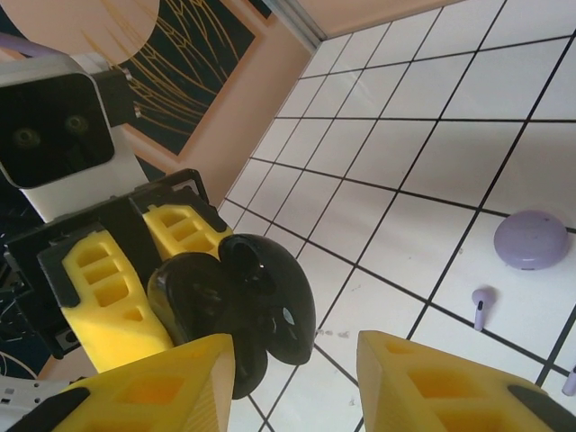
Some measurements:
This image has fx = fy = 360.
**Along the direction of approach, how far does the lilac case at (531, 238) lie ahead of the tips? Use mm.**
~169 mm

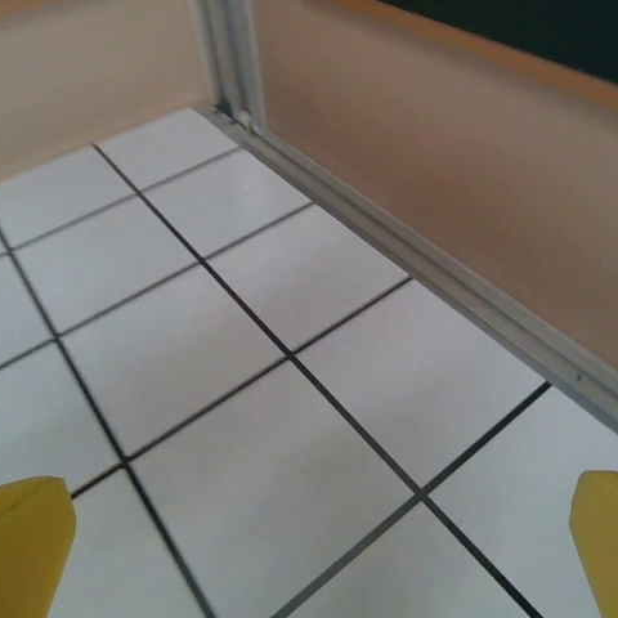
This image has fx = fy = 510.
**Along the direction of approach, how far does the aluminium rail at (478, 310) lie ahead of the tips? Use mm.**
~203 mm

